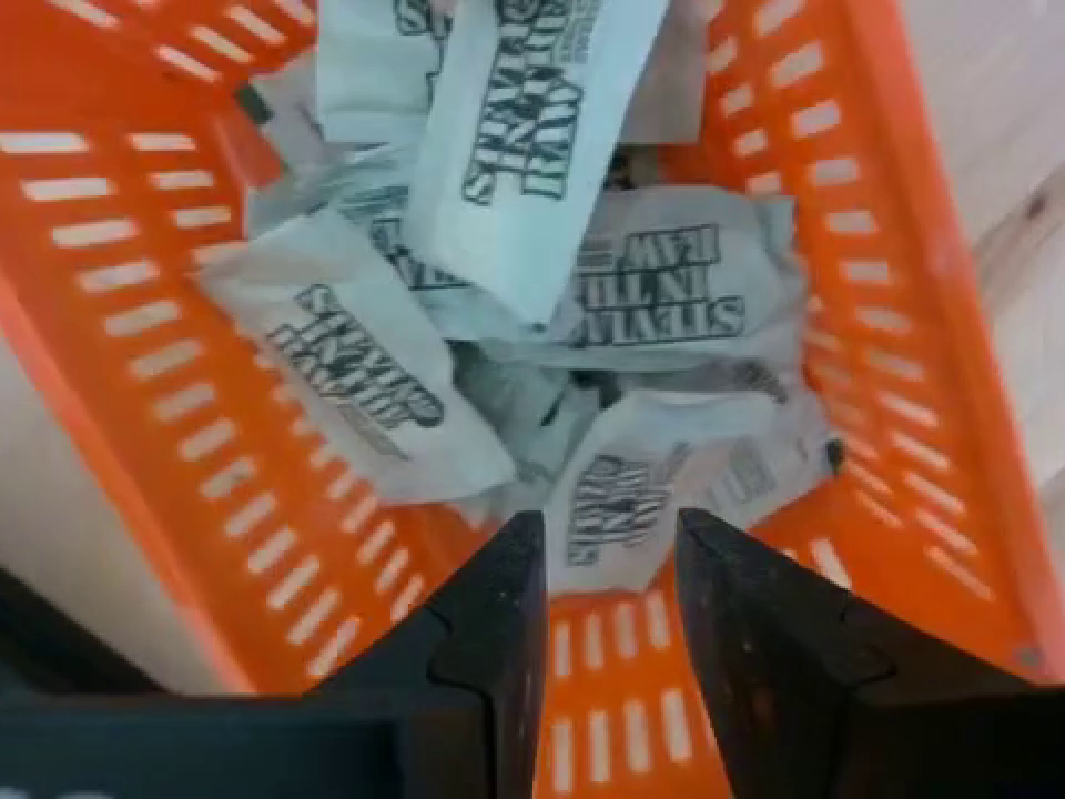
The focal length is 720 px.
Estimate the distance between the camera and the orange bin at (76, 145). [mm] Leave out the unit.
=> 108
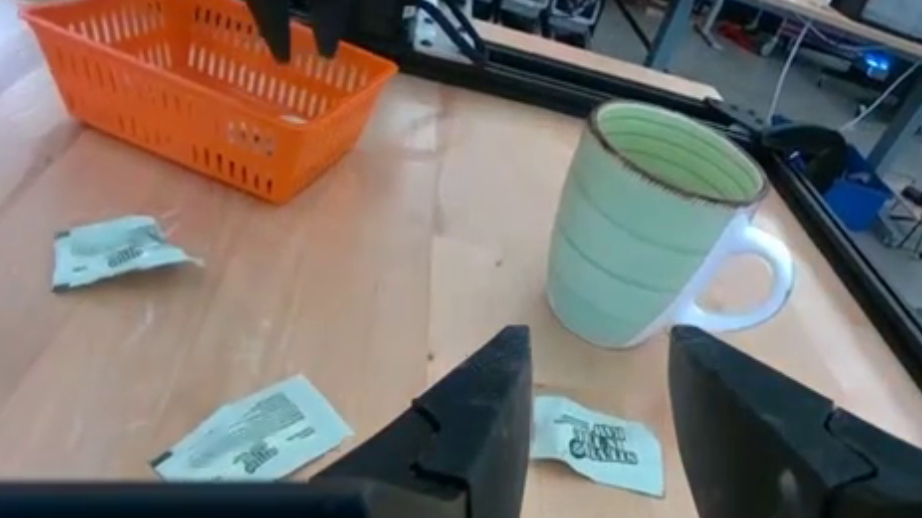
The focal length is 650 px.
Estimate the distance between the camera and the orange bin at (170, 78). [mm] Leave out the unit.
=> 302
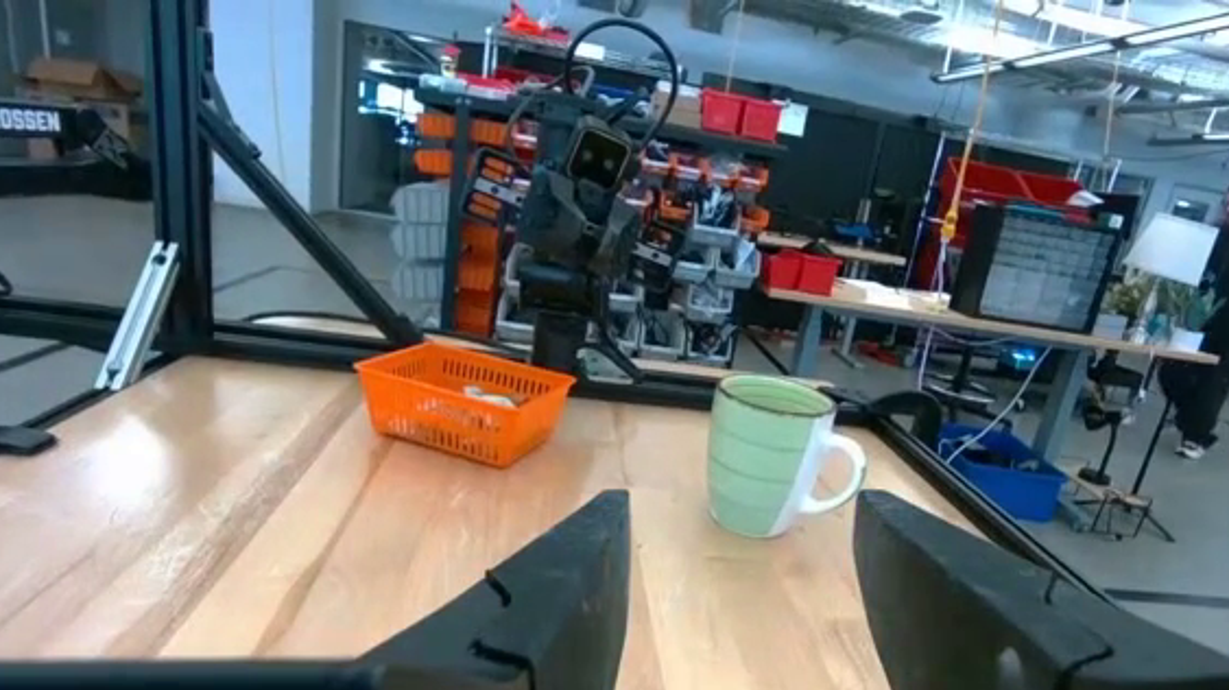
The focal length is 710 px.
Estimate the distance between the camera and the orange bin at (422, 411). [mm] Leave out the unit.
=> 550
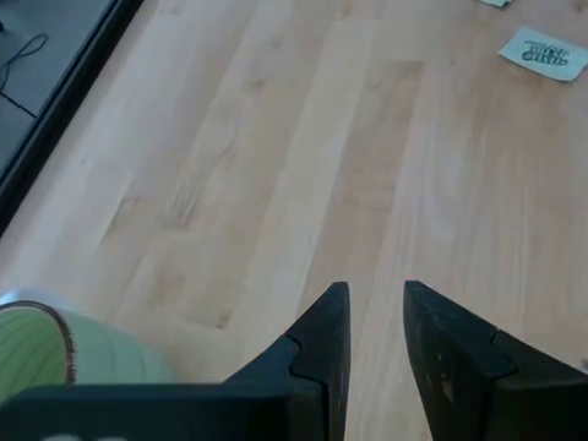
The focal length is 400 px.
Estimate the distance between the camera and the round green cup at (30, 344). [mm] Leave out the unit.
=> 217
